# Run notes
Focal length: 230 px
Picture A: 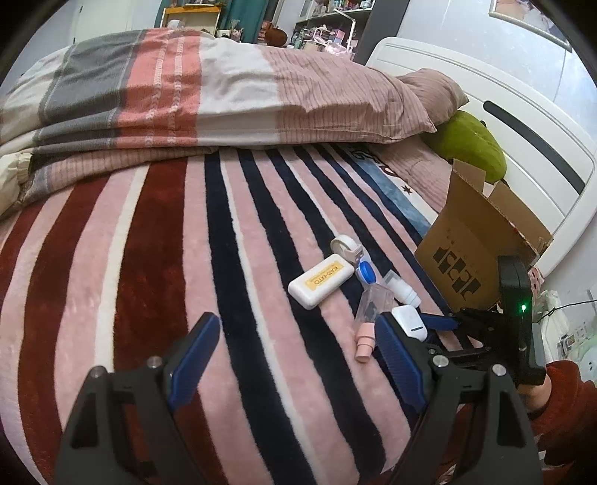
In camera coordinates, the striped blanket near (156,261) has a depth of 216 millimetres.
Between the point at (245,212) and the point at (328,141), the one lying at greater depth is the point at (328,141).
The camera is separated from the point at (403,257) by 334 millimetres.
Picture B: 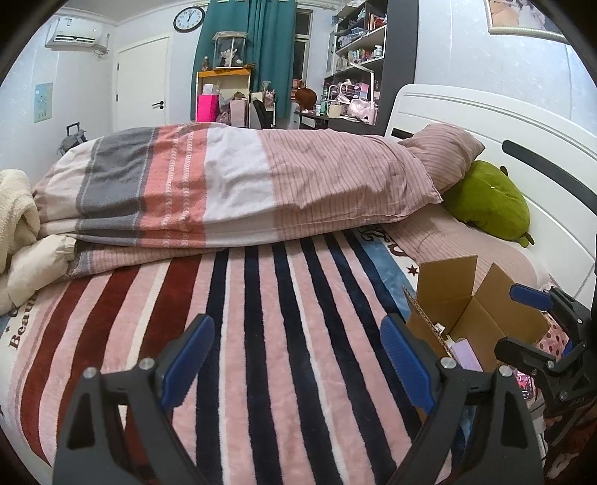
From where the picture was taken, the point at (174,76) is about 1913 millimetres away.
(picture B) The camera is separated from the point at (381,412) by 249 millimetres.
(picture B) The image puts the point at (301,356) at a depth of 329 millimetres.
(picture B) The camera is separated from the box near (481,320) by 276 millimetres.
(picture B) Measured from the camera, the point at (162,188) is 447 millimetres away.
